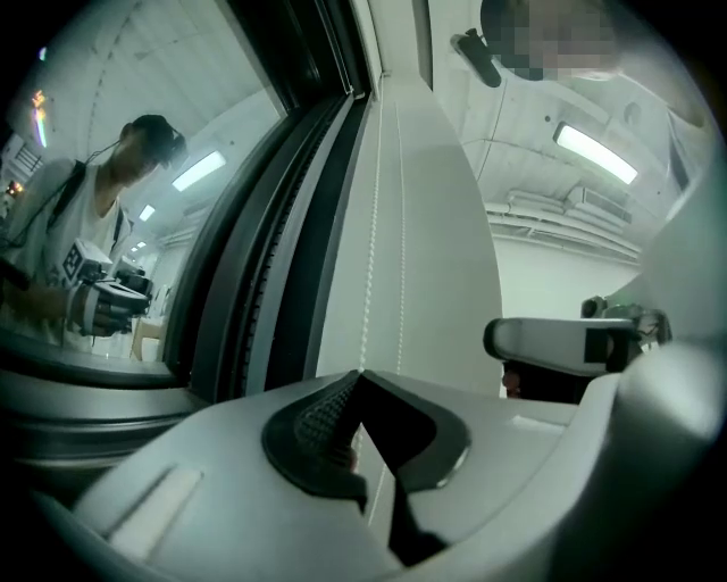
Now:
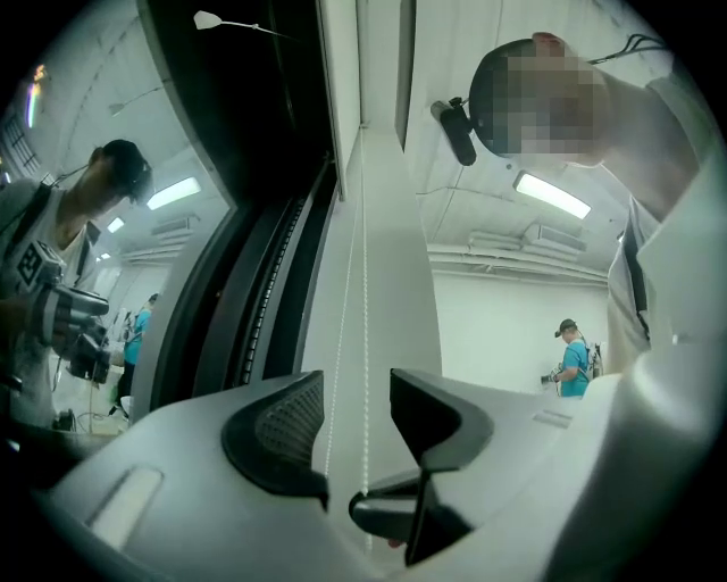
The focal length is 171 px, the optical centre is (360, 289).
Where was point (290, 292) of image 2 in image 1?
[320, 199]
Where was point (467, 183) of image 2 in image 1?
[504, 135]
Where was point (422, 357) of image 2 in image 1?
[475, 264]
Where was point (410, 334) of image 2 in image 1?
[459, 240]
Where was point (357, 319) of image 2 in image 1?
[396, 225]
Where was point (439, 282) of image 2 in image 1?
hidden
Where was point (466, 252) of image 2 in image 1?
[506, 212]
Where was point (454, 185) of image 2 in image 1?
[491, 137]
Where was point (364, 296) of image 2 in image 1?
[402, 203]
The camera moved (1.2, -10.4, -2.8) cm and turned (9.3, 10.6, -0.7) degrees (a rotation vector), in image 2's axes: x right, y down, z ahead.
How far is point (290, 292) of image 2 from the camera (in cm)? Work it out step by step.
Match in image 1: (320, 199)
Lens distortion: too large to triangulate
Depth by eye ≈ 27.3 cm
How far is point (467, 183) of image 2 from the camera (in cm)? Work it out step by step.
Match in image 1: (504, 135)
Lens distortion: too large to triangulate
Depth by eye ≈ 130.8 cm
